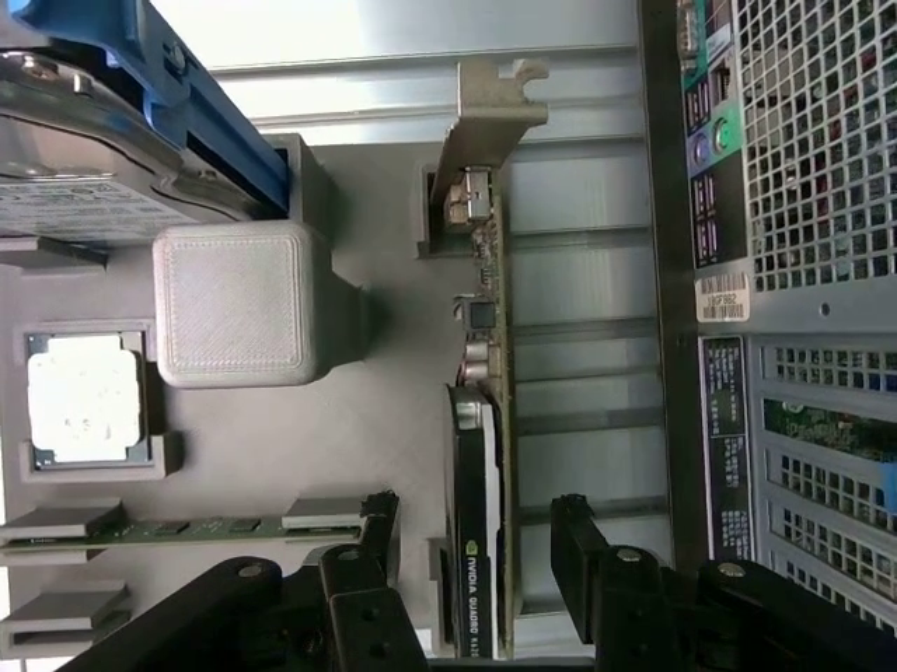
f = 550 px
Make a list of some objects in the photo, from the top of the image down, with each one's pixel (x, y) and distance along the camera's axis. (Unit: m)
1. blue plastic bracket: [181, 100], 0.111 m
2. computer case: [772, 125], 0.171 m
3. silver hard drive: [79, 160], 0.119 m

